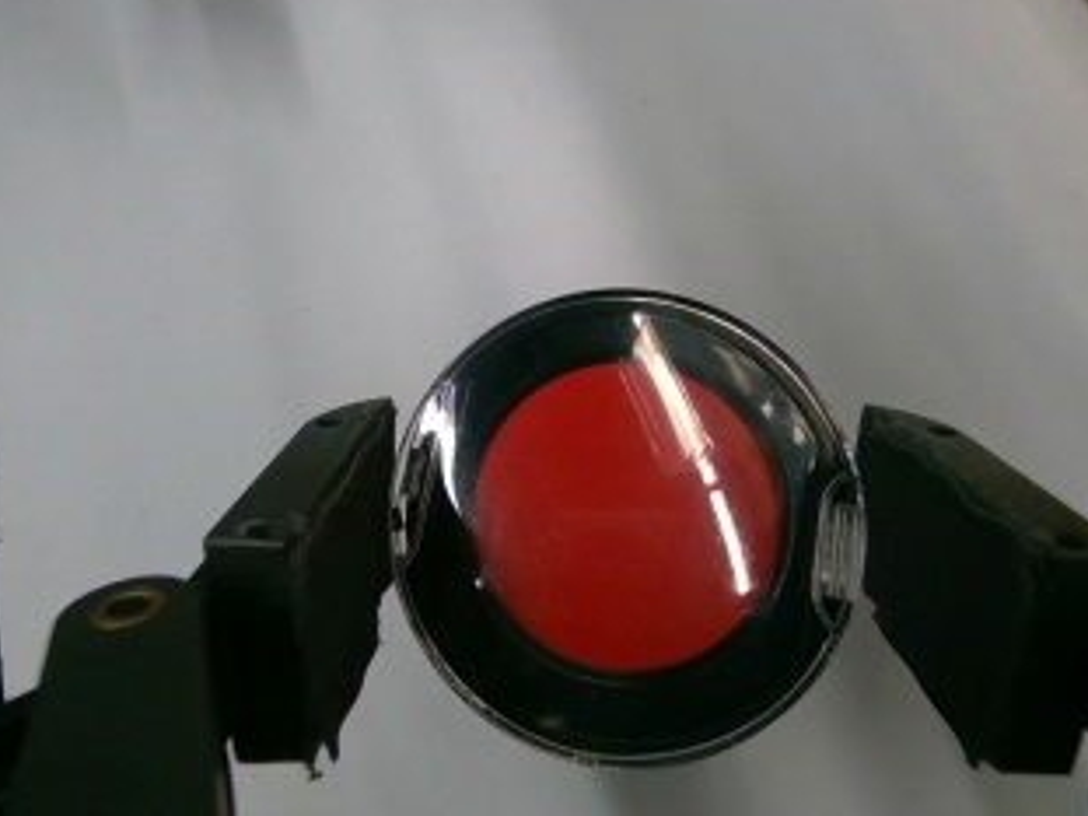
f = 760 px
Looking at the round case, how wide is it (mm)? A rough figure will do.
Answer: 50
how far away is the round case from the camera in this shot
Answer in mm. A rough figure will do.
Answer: 83
